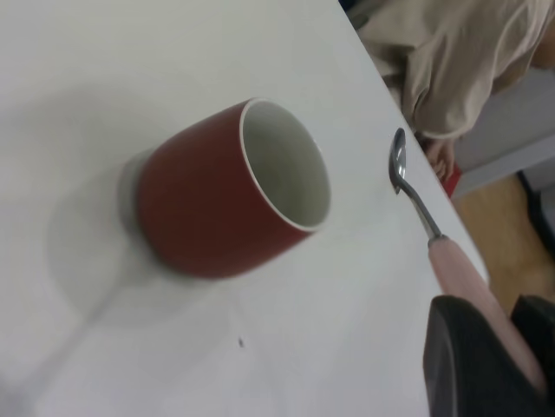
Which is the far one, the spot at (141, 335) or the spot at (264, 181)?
spot at (264, 181)
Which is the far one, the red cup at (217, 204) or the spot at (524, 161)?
spot at (524, 161)
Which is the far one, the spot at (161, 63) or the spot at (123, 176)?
spot at (161, 63)
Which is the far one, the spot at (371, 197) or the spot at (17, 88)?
spot at (371, 197)
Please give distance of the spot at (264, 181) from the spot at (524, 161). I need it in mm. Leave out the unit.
1290
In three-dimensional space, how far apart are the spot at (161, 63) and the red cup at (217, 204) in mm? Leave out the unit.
161
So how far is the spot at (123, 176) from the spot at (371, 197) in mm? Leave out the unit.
330
